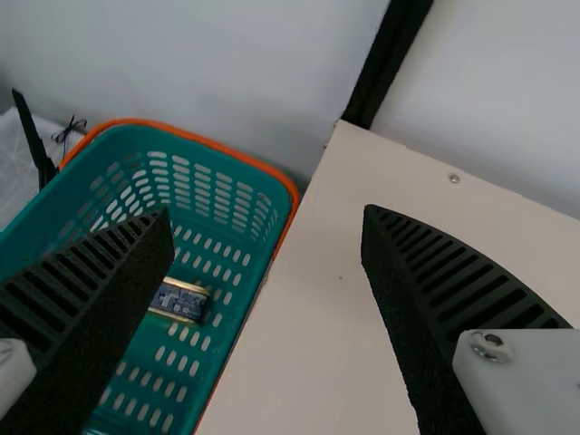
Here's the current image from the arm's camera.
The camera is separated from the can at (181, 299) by 20 in.
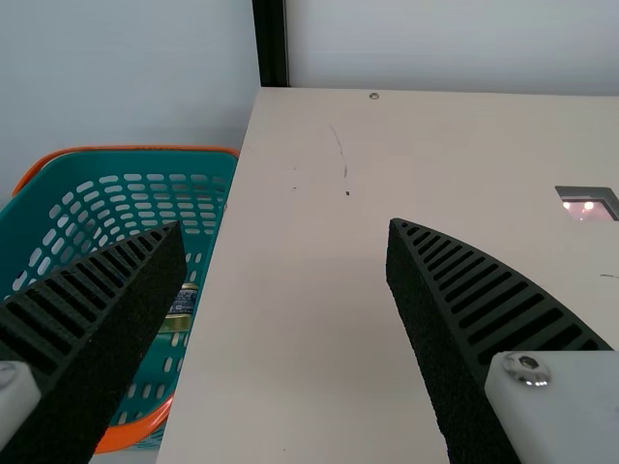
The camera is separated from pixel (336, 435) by 10 in.
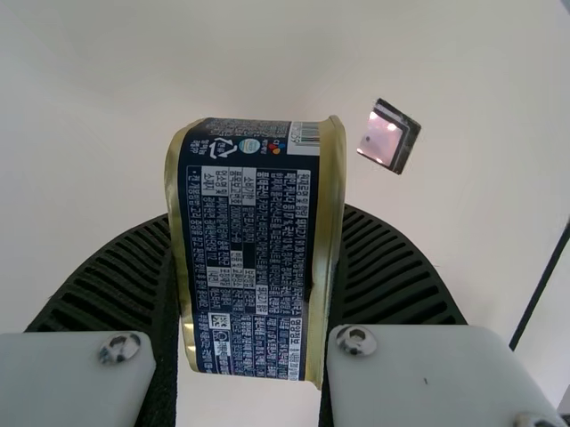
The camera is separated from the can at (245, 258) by 4 in.
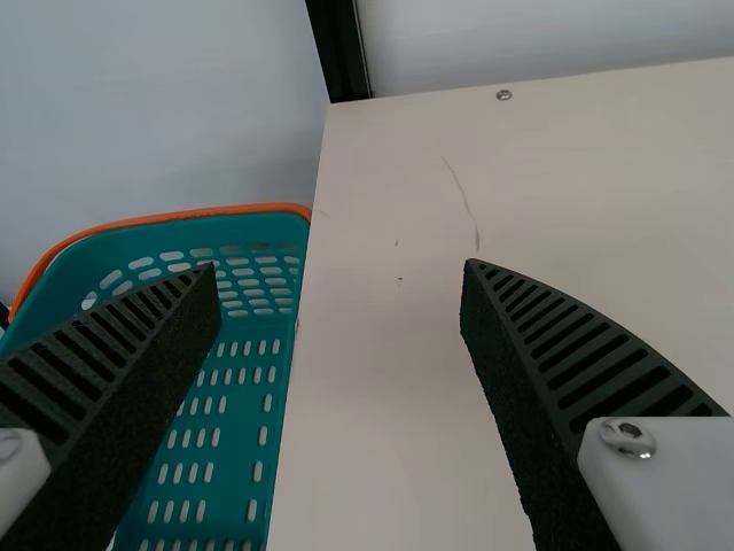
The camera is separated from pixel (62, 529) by 3 in.
